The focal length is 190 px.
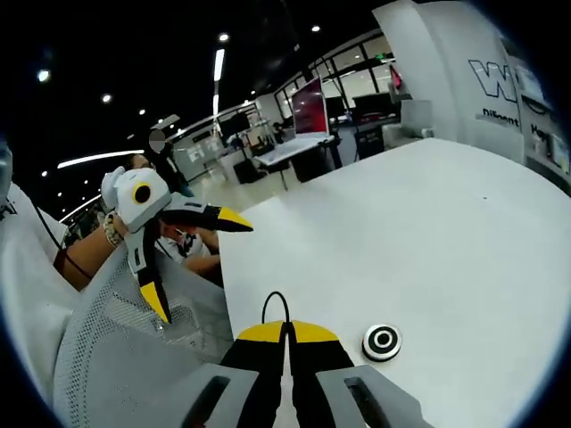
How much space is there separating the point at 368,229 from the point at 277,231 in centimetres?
19.2

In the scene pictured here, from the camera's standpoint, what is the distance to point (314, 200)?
1.552 feet

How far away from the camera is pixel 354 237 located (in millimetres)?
311

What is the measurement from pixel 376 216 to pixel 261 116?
15.541 ft

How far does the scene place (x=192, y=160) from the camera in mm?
4042

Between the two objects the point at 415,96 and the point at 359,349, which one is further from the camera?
the point at 415,96

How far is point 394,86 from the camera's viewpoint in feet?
4.73

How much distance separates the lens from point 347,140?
1617 millimetres

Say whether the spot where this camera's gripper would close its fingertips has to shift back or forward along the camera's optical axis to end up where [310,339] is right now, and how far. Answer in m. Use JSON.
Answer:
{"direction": "back", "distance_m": 0.048}

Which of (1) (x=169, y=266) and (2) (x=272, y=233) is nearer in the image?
(1) (x=169, y=266)

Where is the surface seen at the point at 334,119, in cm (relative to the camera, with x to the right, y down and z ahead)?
(57.0, -131.1, 202.1)

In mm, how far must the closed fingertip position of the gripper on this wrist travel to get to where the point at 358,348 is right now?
108

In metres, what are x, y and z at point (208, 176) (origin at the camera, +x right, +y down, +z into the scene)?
(-1.996, -1.228, 4.328)

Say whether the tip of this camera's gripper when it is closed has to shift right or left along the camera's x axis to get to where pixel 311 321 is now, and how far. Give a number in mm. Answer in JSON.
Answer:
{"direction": "right", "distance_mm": 26}

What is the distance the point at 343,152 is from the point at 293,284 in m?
1.71

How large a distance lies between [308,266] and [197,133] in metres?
4.83

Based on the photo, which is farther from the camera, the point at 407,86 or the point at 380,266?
the point at 407,86

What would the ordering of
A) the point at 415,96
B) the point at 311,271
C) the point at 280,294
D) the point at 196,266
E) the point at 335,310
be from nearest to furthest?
the point at 335,310, the point at 280,294, the point at 311,271, the point at 196,266, the point at 415,96

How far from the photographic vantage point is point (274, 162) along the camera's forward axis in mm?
579

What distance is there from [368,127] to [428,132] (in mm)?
628

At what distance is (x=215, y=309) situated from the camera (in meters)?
0.28

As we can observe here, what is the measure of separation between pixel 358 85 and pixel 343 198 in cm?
328.8

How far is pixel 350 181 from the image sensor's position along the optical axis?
1.643 feet

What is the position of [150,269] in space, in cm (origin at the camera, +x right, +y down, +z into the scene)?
(-15.6, 5.0, 16.9)

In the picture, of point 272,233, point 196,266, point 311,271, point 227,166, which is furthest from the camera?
point 227,166

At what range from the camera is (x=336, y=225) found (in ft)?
1.17

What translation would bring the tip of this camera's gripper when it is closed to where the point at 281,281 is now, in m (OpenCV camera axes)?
(-0.014, 0.024, 0.159)
